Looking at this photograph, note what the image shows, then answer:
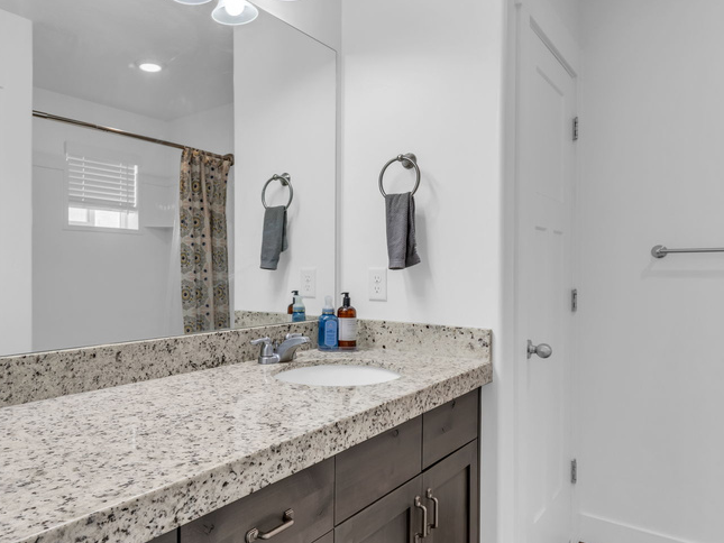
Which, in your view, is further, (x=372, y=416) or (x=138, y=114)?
(x=138, y=114)

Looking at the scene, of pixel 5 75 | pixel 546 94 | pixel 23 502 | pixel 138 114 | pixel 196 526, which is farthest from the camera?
pixel 546 94

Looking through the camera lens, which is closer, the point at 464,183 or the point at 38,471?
the point at 38,471

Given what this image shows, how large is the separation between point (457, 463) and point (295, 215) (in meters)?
0.94

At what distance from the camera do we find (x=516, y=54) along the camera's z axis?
1.76 m

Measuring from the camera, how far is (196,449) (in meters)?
0.75

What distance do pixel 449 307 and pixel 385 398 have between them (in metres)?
0.69

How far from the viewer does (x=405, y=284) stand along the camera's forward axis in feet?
6.07

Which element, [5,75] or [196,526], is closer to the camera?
[196,526]

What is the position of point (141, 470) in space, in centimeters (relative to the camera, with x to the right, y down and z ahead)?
(-29, 27, 65)

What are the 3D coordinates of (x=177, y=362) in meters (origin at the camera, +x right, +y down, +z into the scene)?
(-0.49, 0.24, 1.32)

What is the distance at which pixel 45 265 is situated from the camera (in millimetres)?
1038

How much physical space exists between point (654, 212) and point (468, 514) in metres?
1.52

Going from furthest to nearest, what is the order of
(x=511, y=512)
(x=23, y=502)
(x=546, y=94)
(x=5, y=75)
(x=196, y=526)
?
(x=546, y=94)
(x=511, y=512)
(x=5, y=75)
(x=196, y=526)
(x=23, y=502)

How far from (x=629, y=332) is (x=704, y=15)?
50.7 inches

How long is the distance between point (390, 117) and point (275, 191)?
489 millimetres

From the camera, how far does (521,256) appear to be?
5.94ft

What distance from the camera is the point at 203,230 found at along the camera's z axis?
1493 mm

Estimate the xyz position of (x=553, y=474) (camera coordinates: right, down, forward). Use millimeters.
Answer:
(750, 815, 2231)

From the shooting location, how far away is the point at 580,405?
2509mm

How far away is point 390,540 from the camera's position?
1183mm

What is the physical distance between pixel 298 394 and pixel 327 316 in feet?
2.26

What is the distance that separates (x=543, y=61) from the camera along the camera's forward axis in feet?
6.73
